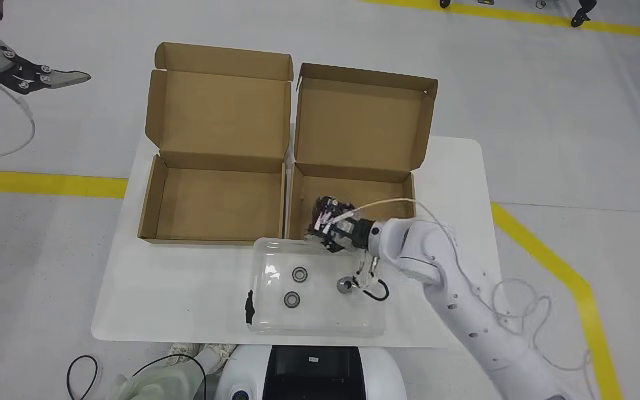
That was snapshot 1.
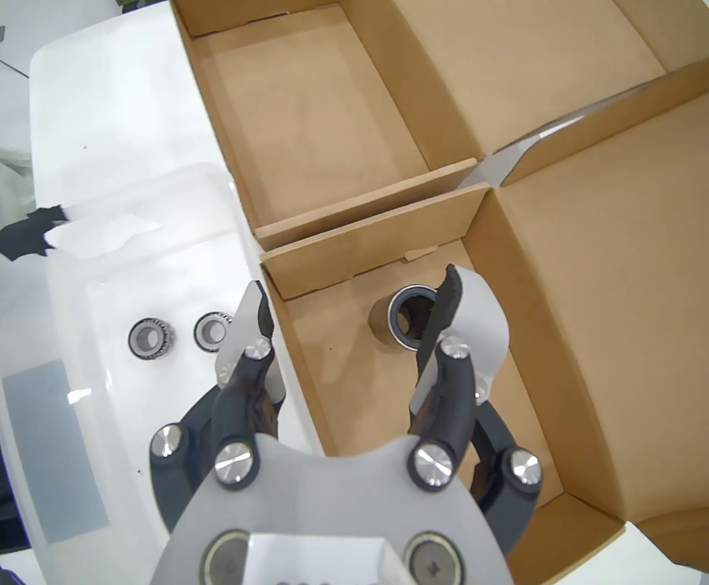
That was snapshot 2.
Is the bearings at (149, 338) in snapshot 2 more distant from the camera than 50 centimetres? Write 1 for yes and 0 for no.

0

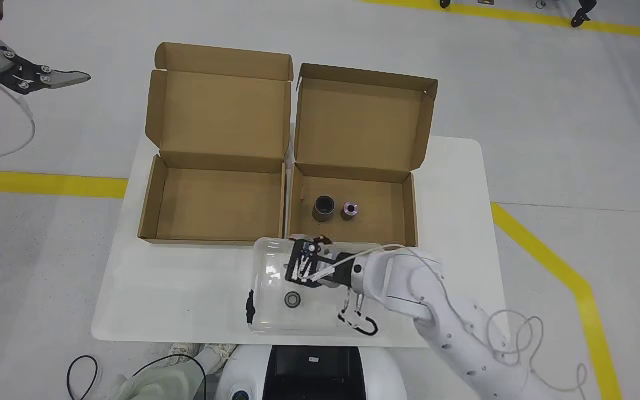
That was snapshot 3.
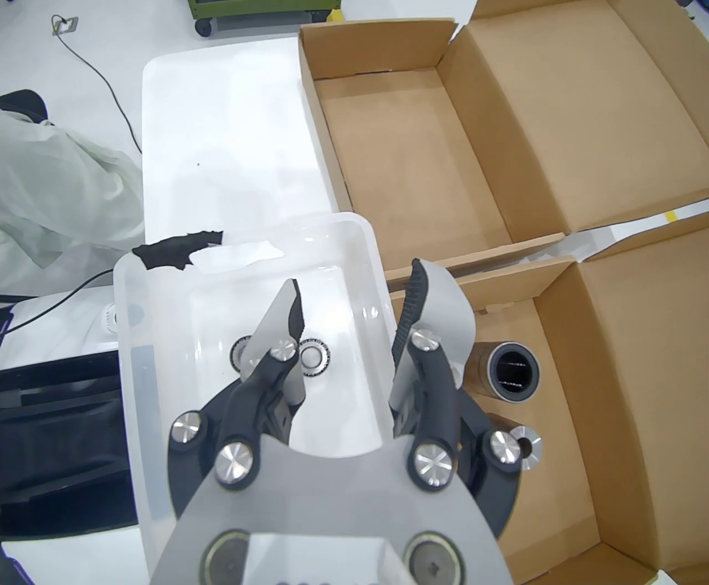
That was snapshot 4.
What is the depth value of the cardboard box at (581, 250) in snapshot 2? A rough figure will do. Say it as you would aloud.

twenty centimetres

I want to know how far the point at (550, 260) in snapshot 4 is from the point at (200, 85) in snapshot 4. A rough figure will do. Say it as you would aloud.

forty-eight centimetres

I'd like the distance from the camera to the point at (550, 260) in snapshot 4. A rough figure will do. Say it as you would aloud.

twenty-five centimetres

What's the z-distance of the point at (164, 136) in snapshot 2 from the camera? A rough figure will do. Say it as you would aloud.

twenty-nine centimetres

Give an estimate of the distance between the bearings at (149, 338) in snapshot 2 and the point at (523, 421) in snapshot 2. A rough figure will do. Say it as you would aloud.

thirty-eight centimetres

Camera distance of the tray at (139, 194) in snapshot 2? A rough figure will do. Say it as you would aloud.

eighteen centimetres

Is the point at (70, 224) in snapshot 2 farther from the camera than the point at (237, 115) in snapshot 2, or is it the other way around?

the point at (237, 115) in snapshot 2

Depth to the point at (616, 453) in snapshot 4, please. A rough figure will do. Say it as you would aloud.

twenty-three centimetres

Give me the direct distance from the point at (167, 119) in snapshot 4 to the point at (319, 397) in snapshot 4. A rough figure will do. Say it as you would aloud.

thirty-nine centimetres

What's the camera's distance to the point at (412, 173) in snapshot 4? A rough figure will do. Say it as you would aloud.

thirty-three centimetres

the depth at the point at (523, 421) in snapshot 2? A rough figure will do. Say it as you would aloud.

twenty-six centimetres

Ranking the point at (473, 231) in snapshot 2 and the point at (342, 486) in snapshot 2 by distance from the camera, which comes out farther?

the point at (473, 231) in snapshot 2

